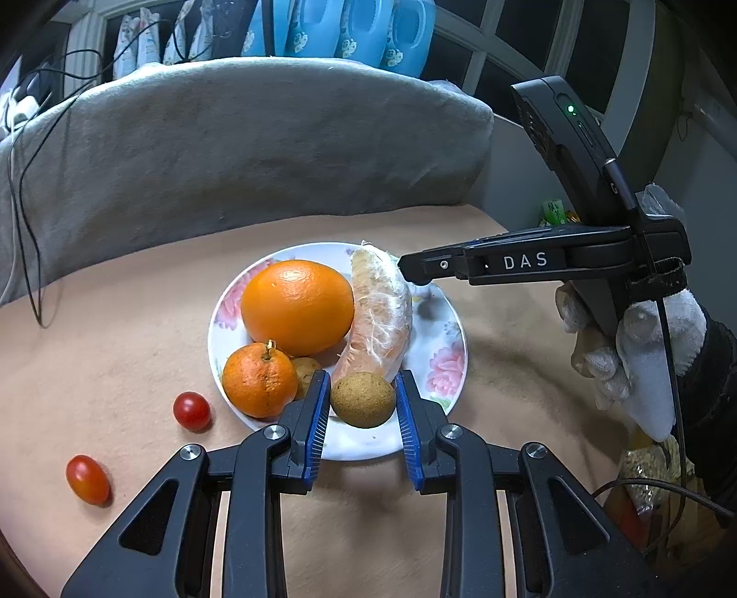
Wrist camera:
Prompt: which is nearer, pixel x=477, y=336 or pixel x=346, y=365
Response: pixel x=346, y=365

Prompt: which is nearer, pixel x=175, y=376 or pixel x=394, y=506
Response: pixel x=394, y=506

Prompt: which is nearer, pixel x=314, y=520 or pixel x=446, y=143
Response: pixel x=314, y=520

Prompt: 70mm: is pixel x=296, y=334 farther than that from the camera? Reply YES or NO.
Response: YES

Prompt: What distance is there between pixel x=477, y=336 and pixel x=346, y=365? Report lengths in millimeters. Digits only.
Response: 135

